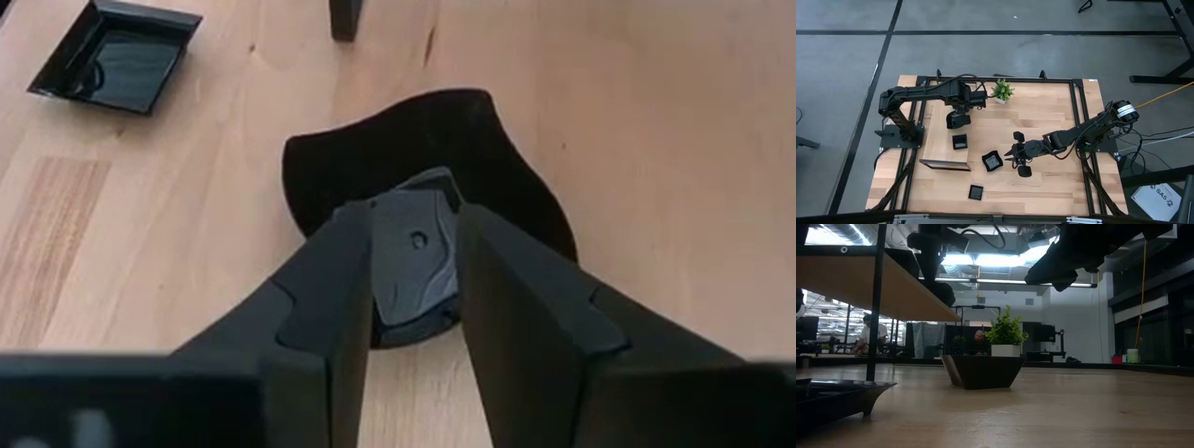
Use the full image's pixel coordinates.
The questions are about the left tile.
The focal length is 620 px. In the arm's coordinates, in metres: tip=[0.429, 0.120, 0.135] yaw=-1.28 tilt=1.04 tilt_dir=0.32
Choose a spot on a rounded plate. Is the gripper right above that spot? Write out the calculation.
Rounded plate: at (399, 144)
Spot straight below the gripper: (404, 433)
Offset right in the picture ≈ 0.001 m
Offset up in the picture ≈ 0.094 m
Picture right, in the arm's axes = (cos(yaw), sin(yaw)) = (cos(-1.28), sin(-1.28)) = (0.287, -0.958)
Picture up, in the arm's axes = (-sin(yaw), cos(yaw)) = (0.958, 0.287)
Move = offset right × picture right + offset up × picture up = 0.001 × (0.287, -0.958) + 0.094 × (0.958, 0.287) = (0.090, 0.026) m
Target = tip + move = (0.429, 0.120) + (0.090, 0.026) = (0.519, 0.146) m
Distance to move = √(0.090² + 0.026²) = 0.094 m
Lined up (within 0.02 m)? 0.094 ≥ 0.02, so no
